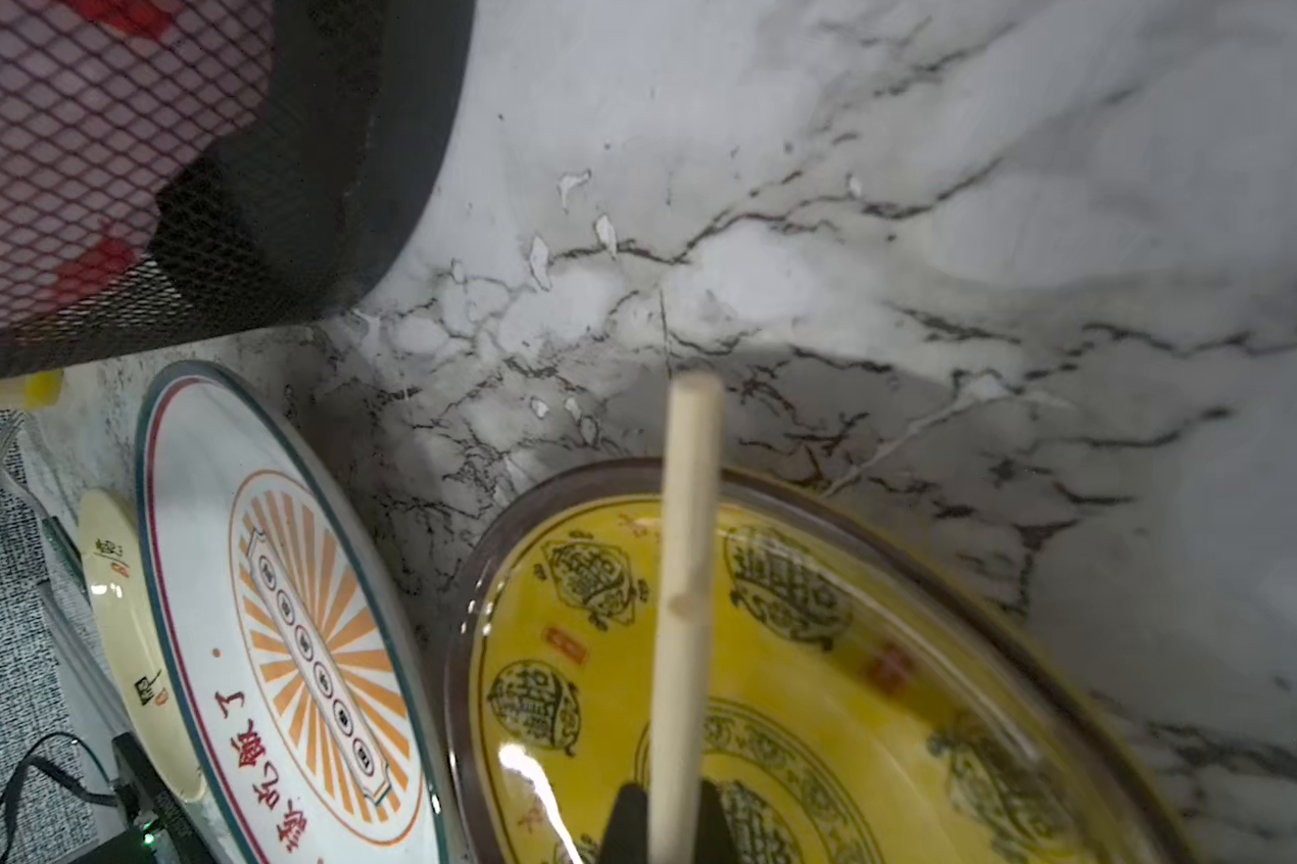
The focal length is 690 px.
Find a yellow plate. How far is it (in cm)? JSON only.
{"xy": [111, 558], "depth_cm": 37.7}
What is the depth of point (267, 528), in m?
0.238
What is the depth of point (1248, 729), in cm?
8.1
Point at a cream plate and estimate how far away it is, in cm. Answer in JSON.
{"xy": [288, 638], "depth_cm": 24.7}
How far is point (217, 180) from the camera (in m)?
0.132
